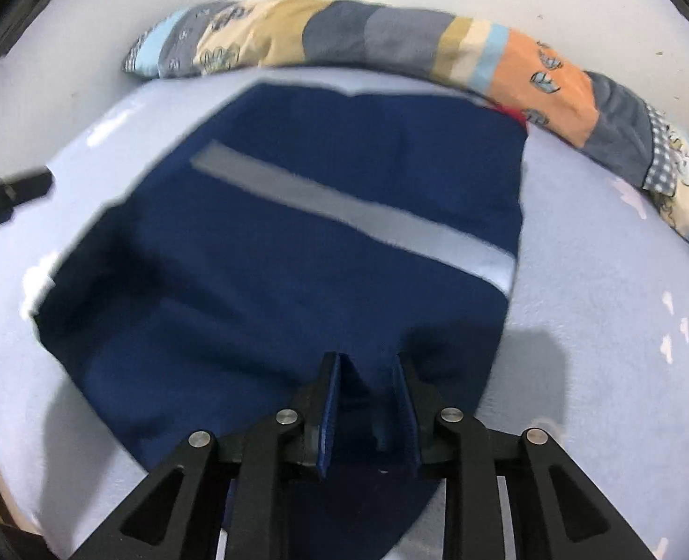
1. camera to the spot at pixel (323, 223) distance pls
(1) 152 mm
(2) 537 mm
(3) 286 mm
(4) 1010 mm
(1) 152 mm
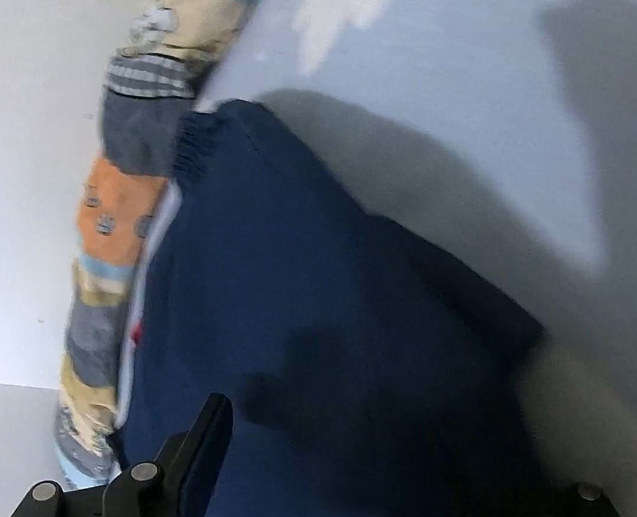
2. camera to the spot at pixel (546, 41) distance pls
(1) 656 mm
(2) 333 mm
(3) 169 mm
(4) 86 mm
(4) 86 mm
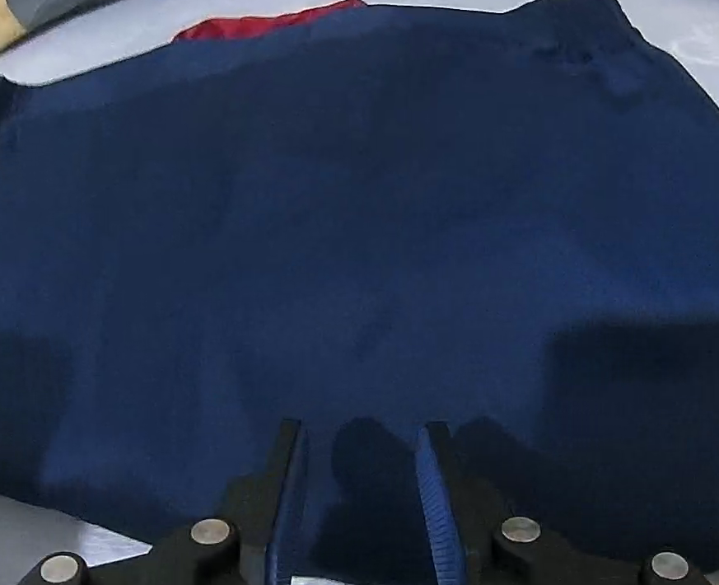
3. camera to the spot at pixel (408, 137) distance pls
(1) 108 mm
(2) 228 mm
(2) 228 mm
